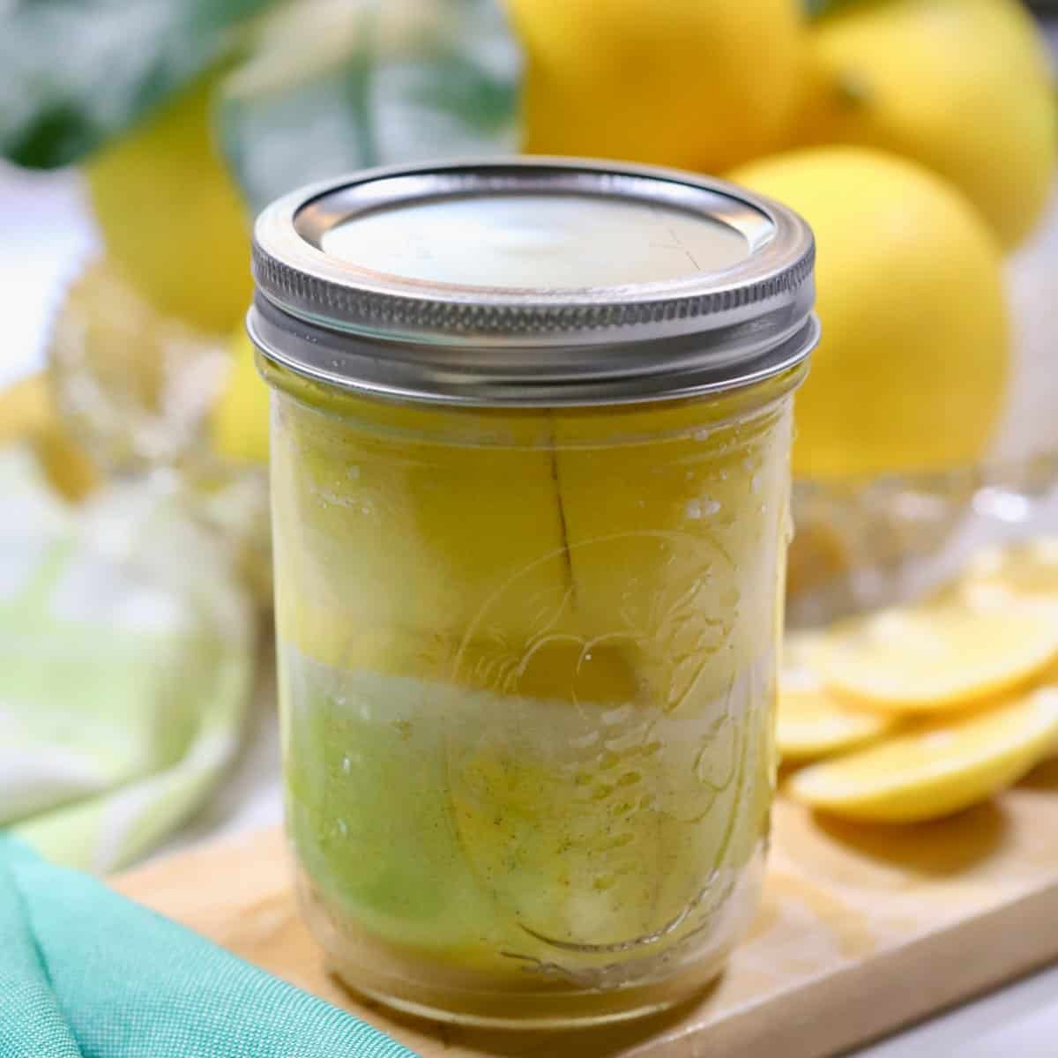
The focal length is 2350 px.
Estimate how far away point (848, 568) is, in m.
0.450
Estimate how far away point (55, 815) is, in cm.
38.7
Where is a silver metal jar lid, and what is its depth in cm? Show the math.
Position in the image: (561, 276)
Endpoints: (256, 280), (810, 285)
Size in the image = √((810 − 256)² + (285 − 280)²) = 554 px
Real size ≈ 6.9 cm
Distance from the camera = focal length × real size ÷ size in the image = 2350 × 6.9 ÷ 554 = 29.3 cm
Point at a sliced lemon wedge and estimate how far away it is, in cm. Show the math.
Position in the image: (816, 708)
Endpoints: (783, 644), (843, 750)
Size in the image = √((843 − 783)² + (750 − 644)²) = 122 px
Real size ≈ 2.0 cm
Distance from the camera = focal length × real size ÷ size in the image = 2350 × 2.0 ÷ 122 = 38.5 cm
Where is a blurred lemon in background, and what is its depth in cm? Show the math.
Position in the image: (894, 316)
Endpoints: (862, 150), (922, 467)
Size in the image = √((922 − 862)² + (467 − 150)²) = 323 px
Real size ≈ 5.7 cm
Distance from the camera = focal length × real size ÷ size in the image = 2350 × 5.7 ÷ 323 = 41.5 cm
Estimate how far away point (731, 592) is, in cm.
30.6
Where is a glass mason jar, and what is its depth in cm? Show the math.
Position in the image: (528, 572)
Endpoints: (528, 160), (528, 1023)
Size in the image = 1023 − 160 = 863 px
Real size ≈ 11.1 cm
Distance from the camera = focal length × real size ÷ size in the image = 2350 × 11.1 ÷ 863 = 30.2 cm
